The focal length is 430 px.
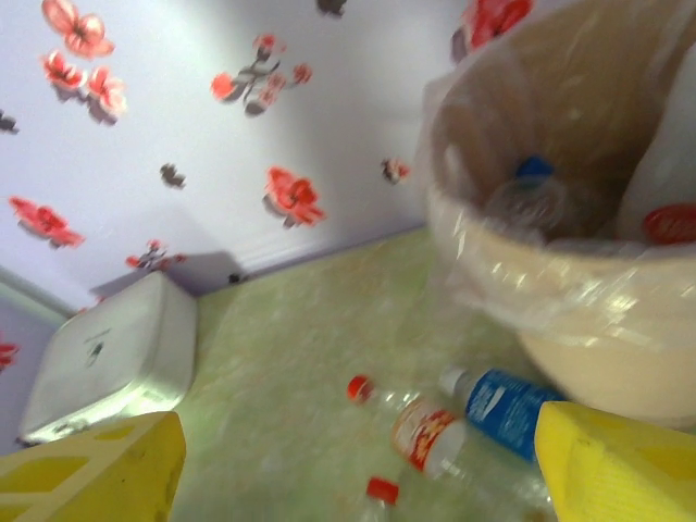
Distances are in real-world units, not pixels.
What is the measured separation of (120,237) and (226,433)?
0.376m

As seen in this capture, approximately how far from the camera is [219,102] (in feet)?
1.685

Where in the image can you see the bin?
(609, 348)

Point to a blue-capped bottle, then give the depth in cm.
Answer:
(533,196), 28.6 cm

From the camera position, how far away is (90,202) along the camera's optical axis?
2.133 ft

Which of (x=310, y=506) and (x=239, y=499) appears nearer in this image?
(x=310, y=506)

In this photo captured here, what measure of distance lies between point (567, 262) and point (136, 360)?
1.954ft

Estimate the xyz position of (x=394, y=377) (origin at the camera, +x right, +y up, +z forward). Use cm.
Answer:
(5.2, -13.9, 50.6)

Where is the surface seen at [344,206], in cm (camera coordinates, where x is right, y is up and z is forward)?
(-1.0, 8.3, 63.5)

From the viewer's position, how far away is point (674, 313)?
176mm

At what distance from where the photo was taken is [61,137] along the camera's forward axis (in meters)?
0.560

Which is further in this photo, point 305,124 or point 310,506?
point 305,124

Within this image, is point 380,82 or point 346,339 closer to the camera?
point 380,82

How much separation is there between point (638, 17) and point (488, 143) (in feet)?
0.435

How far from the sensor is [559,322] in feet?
0.668

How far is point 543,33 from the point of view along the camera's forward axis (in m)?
0.303

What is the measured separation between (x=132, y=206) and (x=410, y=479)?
0.550m

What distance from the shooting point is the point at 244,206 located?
2.112ft

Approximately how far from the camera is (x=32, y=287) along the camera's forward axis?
0.824 m
